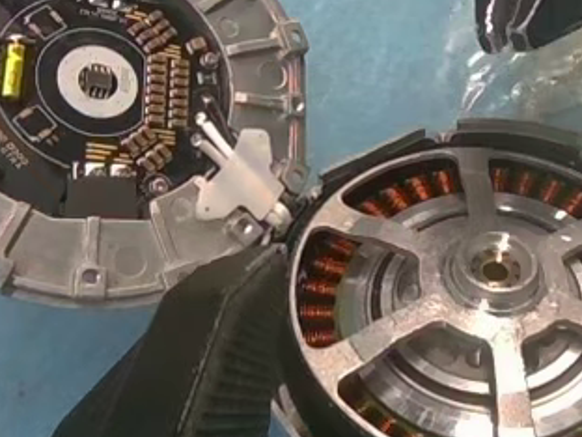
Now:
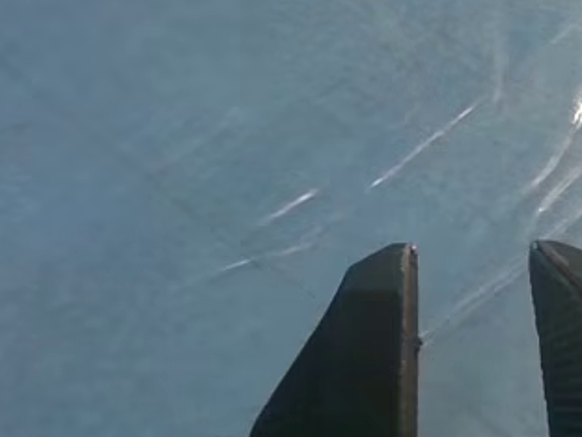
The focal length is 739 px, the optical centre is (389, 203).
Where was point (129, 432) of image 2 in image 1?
out of view
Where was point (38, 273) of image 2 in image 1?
out of view
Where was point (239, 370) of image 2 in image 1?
out of view
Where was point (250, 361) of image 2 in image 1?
out of view
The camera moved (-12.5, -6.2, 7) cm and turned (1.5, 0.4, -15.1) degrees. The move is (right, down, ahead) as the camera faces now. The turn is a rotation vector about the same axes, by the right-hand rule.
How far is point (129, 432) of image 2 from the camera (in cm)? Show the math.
Match in image 1: out of view, so can't triangulate
Depth by eye ≈ 13.0 cm
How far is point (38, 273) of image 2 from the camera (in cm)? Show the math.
Match in image 1: out of view, so can't triangulate
Depth by eye ≈ 14.9 cm
